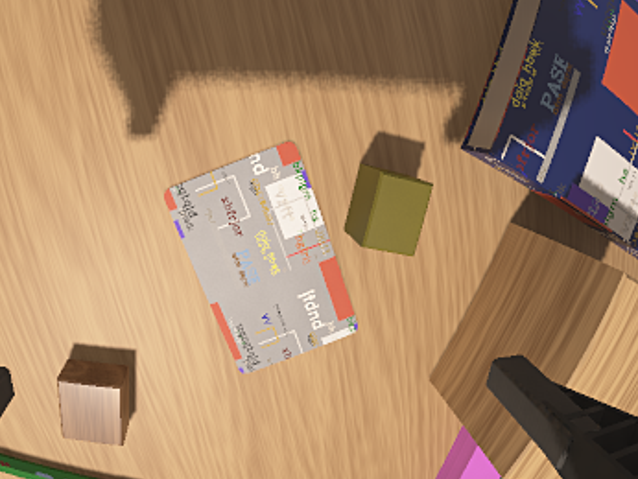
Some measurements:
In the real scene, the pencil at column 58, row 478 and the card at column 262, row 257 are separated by fifteen centimetres, point to point.
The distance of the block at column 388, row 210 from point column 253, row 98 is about six centimetres.
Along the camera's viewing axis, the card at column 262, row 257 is nineteen centimetres out.
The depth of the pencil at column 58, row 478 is nineteen centimetres.
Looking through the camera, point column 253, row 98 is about seventeen centimetres away.
